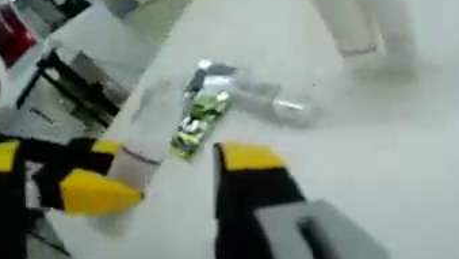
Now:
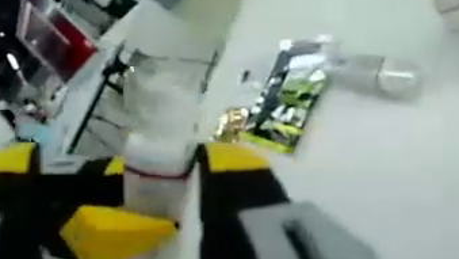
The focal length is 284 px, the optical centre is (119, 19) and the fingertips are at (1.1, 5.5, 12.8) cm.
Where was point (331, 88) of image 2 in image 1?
[232, 108]
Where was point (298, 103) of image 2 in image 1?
[203, 117]
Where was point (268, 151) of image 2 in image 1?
[171, 155]
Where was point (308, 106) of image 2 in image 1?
[211, 120]
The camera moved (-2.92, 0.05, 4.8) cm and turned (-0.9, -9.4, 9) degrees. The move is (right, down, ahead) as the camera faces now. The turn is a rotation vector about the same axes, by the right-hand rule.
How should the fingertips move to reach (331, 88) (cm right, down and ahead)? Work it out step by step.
Match in image 1: (232, 108)
Lens distortion: too large to triangulate
Depth ≈ 24.7 cm
Right of the camera ≈ 23.8 cm
Down from the camera ≈ 7.8 cm
Offset = (right, down, depth) − fingertips = (23.8, 7.8, 24.7) − (1.1, 5.5, 12.8) = (22.7, 2.3, 11.9) cm
Between the fingers? no
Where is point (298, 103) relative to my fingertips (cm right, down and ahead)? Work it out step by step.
Match in image 1: (203, 117)
Lens distortion: too large to triangulate
Depth ≈ 28.0 cm
Right of the camera ≈ 21.5 cm
Down from the camera ≈ 10.0 cm
Offset = (right, down, depth) − fingertips = (21.5, 10.0, 28.0) − (1.1, 5.5, 12.8) = (20.4, 4.5, 15.2) cm
Between the fingers? no
